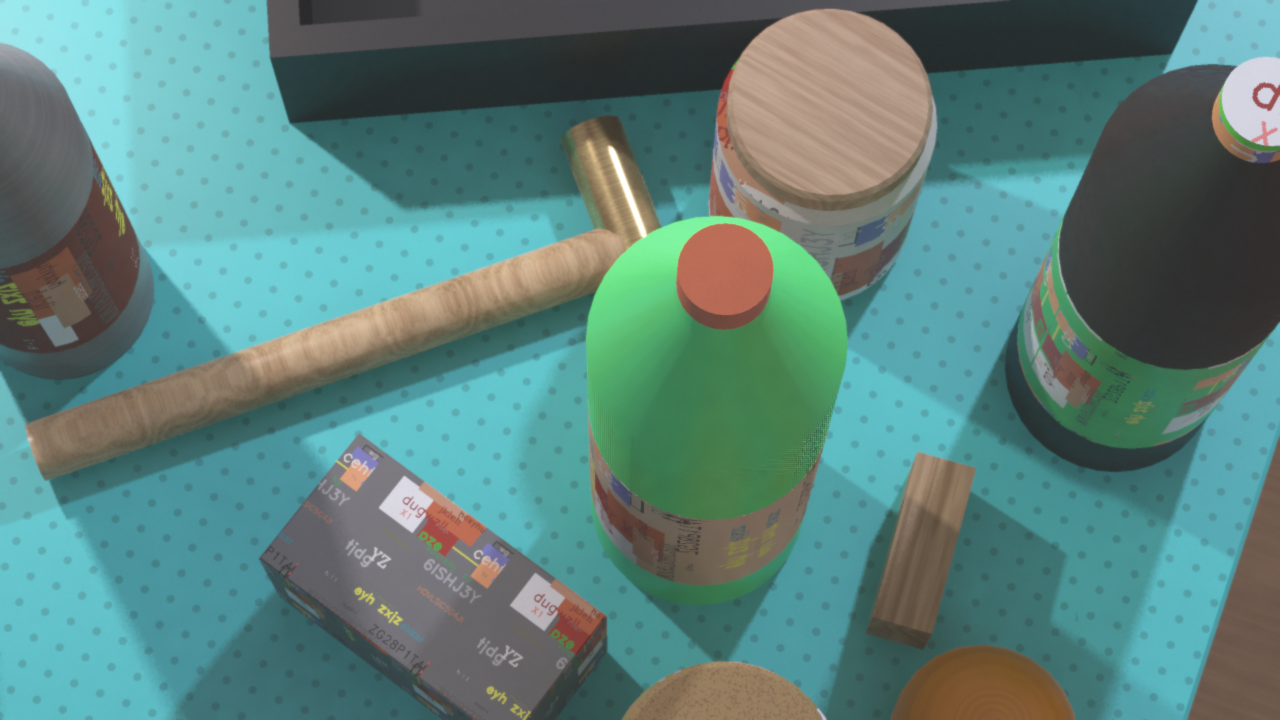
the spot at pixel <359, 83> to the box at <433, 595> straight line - 0.2 m.
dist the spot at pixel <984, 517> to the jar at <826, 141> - 0.2 m.
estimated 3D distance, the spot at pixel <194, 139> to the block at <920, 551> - 0.4 m.
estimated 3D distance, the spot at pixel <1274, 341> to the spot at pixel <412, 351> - 0.4 m.
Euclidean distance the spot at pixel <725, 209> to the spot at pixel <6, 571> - 0.3 m.
